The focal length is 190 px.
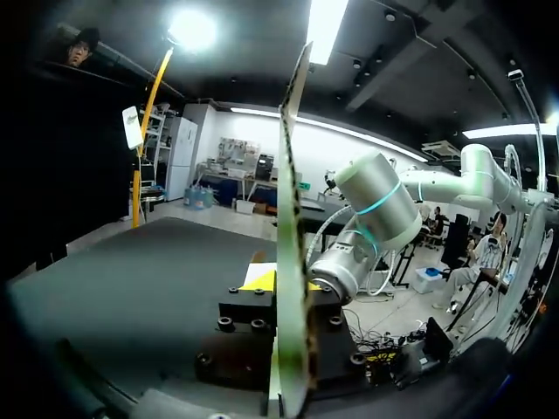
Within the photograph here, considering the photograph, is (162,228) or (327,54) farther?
(327,54)

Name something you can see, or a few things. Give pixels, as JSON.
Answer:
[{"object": "panel", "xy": [293, 218]}]

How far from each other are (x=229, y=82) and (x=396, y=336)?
558.6 cm

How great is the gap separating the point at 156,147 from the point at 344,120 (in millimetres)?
4475

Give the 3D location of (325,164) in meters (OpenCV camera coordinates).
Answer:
(1.194, -1.094, 4.806)

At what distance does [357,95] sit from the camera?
306.8 cm

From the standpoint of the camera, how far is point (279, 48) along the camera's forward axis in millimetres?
2395

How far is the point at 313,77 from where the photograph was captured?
3292 mm

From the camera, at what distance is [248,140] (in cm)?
479.0

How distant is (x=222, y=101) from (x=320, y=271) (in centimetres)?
529.3

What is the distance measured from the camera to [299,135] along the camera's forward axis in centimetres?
471.1

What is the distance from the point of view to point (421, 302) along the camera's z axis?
4.801 ft

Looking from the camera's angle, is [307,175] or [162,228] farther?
[307,175]

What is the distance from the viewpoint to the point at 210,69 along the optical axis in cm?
315.7

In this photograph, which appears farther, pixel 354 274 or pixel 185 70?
pixel 185 70

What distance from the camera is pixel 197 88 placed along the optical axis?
13.376ft

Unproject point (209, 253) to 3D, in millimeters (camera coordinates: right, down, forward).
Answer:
(-212, 144, 504)

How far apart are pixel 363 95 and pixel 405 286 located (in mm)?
3483
